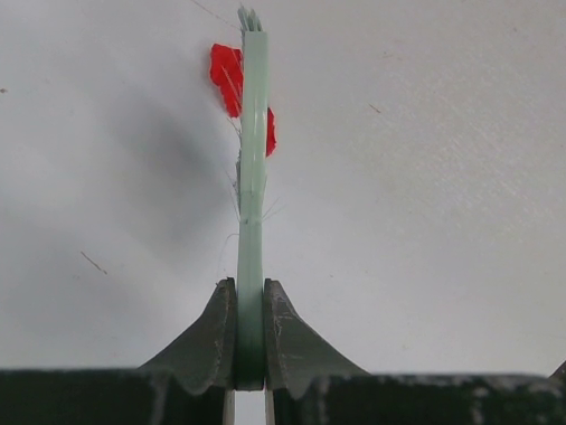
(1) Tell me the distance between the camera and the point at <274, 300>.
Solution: 12.0 cm
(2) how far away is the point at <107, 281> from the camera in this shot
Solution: 32.1 cm
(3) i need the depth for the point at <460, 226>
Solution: 33.0 cm
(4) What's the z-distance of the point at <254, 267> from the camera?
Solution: 15.1 cm
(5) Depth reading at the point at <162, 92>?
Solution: 31.9 cm
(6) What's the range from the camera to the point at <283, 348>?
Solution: 8.7 cm
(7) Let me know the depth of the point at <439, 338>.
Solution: 33.2 cm
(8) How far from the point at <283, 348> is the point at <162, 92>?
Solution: 27.4 cm
